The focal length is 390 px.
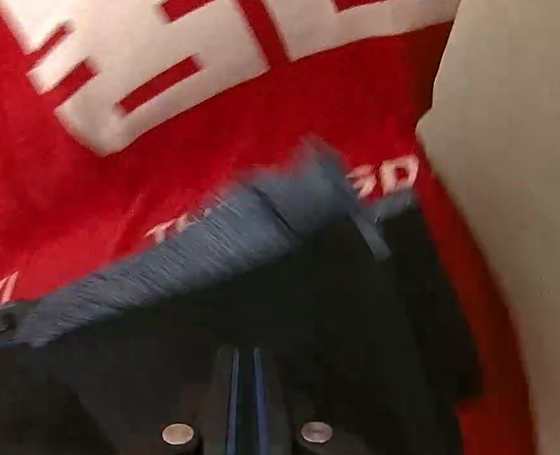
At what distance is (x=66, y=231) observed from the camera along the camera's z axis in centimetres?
41.5

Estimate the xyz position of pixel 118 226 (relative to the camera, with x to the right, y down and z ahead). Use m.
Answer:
(-0.163, -0.003, 0.373)

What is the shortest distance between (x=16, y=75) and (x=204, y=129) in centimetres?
18.9

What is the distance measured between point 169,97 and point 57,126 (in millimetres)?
117

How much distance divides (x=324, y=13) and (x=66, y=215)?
1.172ft

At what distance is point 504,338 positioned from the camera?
0.193 meters

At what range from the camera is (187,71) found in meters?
0.302

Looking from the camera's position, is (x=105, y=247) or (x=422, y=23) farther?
(x=105, y=247)

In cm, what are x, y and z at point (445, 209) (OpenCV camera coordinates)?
(11.1, -1.3, 24.6)

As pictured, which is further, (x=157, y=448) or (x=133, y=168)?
(x=133, y=168)

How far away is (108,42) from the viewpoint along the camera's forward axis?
27.3cm

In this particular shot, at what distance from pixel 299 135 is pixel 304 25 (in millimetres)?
96

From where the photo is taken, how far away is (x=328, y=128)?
0.327m

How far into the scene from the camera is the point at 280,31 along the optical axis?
0.281 meters

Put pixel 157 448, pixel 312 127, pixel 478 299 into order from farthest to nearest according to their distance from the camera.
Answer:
pixel 312 127
pixel 478 299
pixel 157 448

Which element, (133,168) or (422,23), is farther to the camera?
(133,168)

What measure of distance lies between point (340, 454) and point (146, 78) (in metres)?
0.317

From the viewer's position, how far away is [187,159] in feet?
1.203

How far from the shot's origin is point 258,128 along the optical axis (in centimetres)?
34.3

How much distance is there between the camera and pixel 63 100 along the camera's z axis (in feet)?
1.002

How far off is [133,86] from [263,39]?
0.117 meters

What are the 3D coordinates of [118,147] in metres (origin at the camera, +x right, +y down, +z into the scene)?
(-0.155, -0.080, 0.355)

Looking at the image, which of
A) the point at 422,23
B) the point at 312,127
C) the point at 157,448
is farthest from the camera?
the point at 312,127
